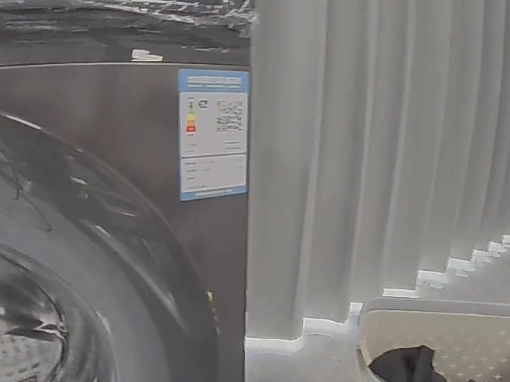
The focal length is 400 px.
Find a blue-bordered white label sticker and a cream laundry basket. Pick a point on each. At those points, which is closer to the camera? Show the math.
Blue-bordered white label sticker: pixel (214, 98), depth ~ 32.9 cm
Cream laundry basket: pixel (481, 340), depth ~ 67.1 cm
Compare the depths: 32.9 < 67.1
Closer to the camera: blue-bordered white label sticker
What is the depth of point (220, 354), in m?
0.41
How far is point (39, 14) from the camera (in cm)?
23.8
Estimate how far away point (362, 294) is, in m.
1.31
